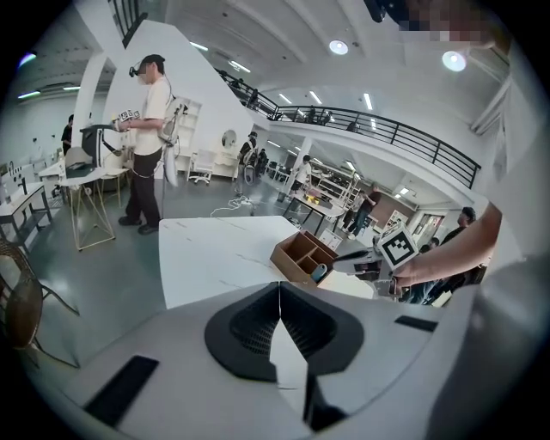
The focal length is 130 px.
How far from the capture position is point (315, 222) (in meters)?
3.591

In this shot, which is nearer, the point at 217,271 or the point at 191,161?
the point at 217,271

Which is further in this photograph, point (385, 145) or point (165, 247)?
point (385, 145)

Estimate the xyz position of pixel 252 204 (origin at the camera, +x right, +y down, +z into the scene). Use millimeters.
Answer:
(-539, -306, 2875)

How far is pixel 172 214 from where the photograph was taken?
1.608 m

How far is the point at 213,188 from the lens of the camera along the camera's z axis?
2.953m

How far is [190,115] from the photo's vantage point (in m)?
2.285

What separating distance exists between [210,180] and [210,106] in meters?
1.979

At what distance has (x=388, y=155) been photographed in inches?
99.79

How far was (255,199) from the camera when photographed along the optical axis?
10.936ft

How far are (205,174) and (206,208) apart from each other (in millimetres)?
1838

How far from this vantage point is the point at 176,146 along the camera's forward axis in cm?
242.2

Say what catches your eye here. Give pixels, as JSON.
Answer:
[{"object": "person", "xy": [150, 142]}, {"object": "box", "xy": [303, 253]}]

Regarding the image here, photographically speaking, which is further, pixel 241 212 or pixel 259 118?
pixel 259 118

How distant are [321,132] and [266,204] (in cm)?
311.5

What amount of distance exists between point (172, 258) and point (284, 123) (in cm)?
601.4

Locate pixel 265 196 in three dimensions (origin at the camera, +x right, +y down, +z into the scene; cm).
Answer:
(-34.1, -68.1, 393.1)

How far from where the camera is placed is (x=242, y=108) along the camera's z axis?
10.170 feet
